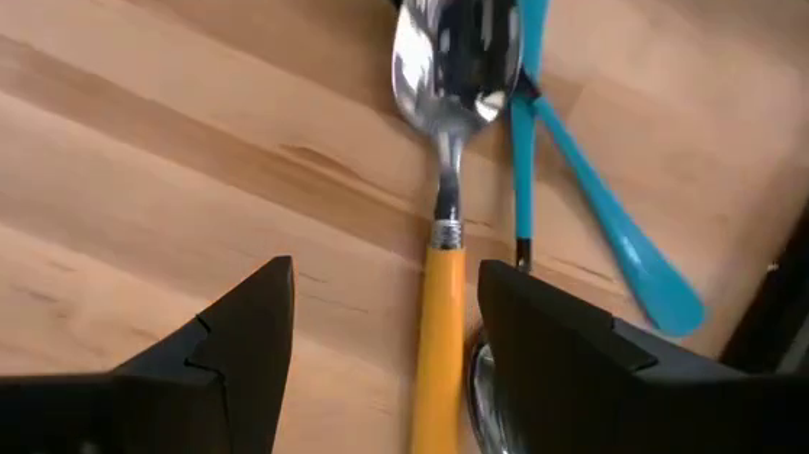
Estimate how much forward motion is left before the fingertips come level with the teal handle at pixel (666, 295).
About 5.7 cm
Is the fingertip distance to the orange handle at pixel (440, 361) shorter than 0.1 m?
Yep
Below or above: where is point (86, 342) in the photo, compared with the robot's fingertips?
Below
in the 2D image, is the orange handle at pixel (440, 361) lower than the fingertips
Yep
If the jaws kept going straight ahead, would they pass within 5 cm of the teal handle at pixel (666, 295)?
Nope
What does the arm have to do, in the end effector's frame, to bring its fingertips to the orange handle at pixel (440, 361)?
Right: 2.0 cm, down: 6.1 cm, forward: 4.2 cm
